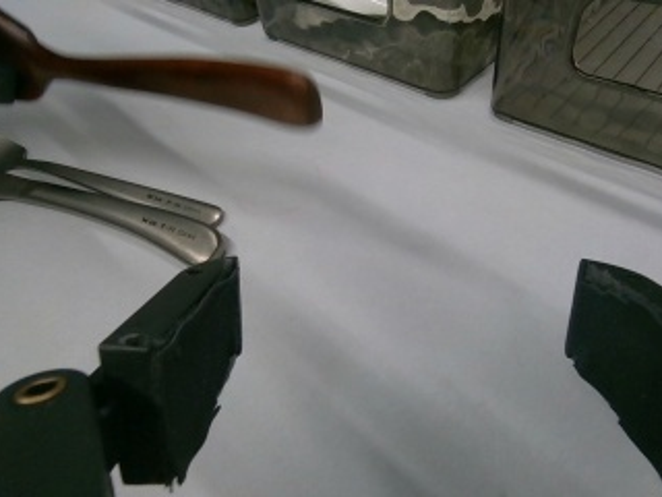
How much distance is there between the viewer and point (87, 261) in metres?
0.19

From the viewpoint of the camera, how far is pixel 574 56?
16.6 centimetres

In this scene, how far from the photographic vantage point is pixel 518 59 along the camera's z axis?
0.600ft

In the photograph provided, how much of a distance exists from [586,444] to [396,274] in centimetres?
7.6

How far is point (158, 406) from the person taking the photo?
6.7 cm

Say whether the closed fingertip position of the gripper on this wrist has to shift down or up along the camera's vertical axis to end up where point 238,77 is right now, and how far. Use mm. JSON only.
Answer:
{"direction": "up", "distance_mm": 65}

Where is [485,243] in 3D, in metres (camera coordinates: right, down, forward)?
(0.057, -0.002, 0.162)

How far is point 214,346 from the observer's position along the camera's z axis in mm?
85

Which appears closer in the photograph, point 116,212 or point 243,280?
point 243,280

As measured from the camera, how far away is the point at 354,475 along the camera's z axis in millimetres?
119

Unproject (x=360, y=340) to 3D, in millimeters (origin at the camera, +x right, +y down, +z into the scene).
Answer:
(10, 30, 145)

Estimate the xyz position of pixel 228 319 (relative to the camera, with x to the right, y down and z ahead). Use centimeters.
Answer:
(-2.1, 1.4, 9.2)

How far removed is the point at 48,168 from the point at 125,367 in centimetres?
21.0

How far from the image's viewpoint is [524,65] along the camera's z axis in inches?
7.18

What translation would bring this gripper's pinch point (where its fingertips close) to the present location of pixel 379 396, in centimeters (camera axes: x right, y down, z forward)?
(-0.2, 3.5, 2.1)

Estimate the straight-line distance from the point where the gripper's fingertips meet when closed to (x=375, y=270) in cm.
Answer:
5.1

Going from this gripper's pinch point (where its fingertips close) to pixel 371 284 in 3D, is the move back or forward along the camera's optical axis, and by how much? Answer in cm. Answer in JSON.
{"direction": "forward", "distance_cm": 4.7}

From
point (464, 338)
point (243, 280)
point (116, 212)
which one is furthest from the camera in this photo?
point (116, 212)

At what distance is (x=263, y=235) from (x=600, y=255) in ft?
0.41

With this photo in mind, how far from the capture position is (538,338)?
5.29 inches

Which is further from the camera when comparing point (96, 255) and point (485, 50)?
point (485, 50)

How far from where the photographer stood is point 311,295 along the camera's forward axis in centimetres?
16.0

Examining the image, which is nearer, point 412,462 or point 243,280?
point 412,462

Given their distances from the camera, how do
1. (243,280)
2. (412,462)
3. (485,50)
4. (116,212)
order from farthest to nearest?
(485,50), (116,212), (243,280), (412,462)

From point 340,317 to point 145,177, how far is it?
0.13 m

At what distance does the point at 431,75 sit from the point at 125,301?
0.17 meters

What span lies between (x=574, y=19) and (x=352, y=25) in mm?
114
